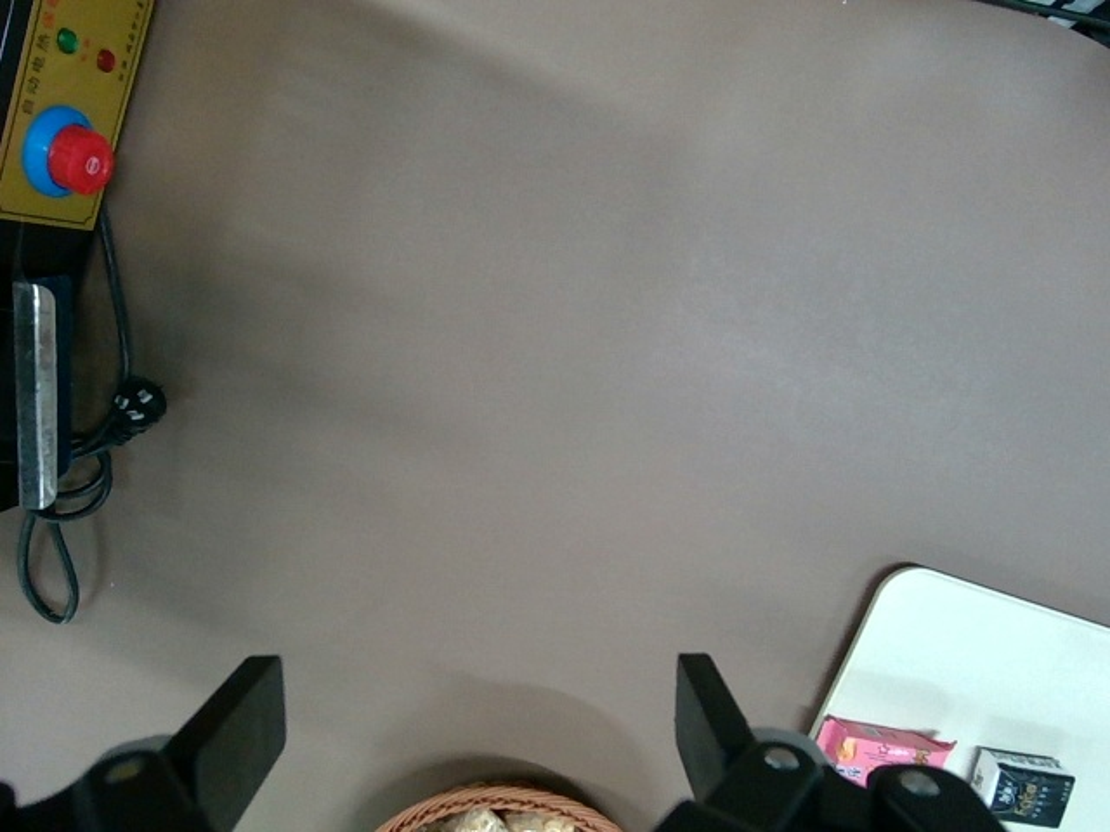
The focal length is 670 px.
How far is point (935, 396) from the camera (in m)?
0.519
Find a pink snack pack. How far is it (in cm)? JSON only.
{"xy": [857, 746], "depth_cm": 55.0}
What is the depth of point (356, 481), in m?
0.534
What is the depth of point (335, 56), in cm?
48.4
